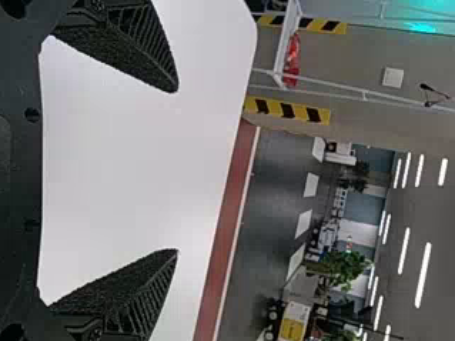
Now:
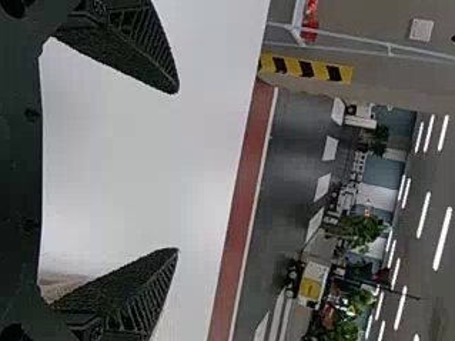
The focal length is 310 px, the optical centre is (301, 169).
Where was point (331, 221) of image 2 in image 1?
[312, 258]
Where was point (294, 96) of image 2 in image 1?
[276, 135]
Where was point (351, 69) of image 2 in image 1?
[329, 111]
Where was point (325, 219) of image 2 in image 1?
[307, 255]
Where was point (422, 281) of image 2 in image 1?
[405, 320]
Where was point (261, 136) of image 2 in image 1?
[243, 172]
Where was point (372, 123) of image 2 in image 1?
[352, 160]
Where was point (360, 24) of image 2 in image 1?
[337, 71]
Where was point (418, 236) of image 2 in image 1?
[399, 272]
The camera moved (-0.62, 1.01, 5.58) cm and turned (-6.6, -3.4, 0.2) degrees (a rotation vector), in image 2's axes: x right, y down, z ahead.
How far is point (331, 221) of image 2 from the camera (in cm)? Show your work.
In image 1: (312, 258)
Lens distortion: small
Without the rotation = (312, 258) rotated by (6.6, 3.4, -0.2) degrees = (330, 221)
Parallax in x = 330 - 331 = -1 px, too small to triangulate
Estimated depth ≈ 917.0 cm
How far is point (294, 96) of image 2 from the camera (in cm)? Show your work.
In image 1: (276, 135)
Lens distortion: small
Without the rotation = (276, 135) rotated by (6.6, 3.4, -0.2) degrees = (294, 98)
Parallax in y = 98 - 96 = 2 px, too small to triangulate
Estimated depth ≈ 387.8 cm
